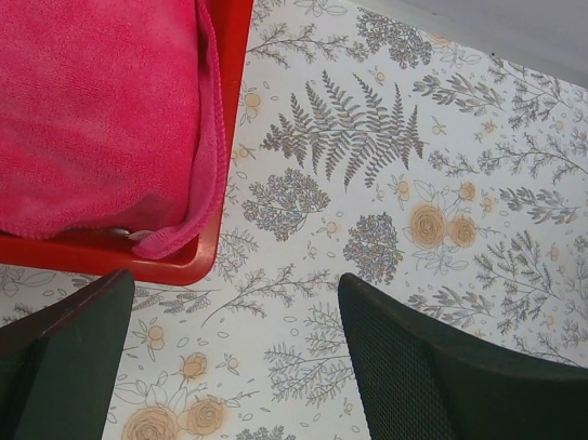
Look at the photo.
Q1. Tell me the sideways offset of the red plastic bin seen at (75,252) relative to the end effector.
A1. left: 0.083m

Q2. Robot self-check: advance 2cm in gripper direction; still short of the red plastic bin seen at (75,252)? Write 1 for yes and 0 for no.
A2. 1

